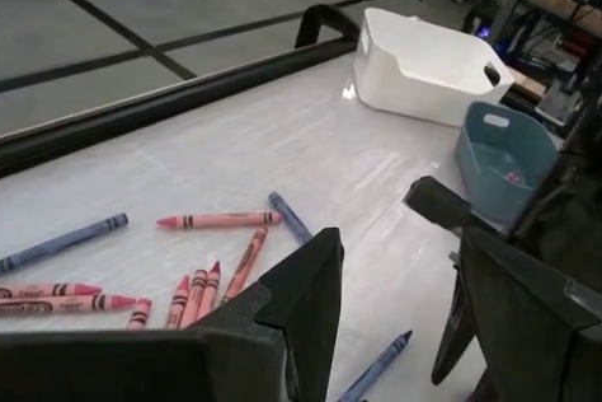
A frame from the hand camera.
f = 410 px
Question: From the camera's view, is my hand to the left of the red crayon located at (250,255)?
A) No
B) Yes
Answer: A)

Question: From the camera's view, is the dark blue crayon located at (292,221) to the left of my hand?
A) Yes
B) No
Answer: A)

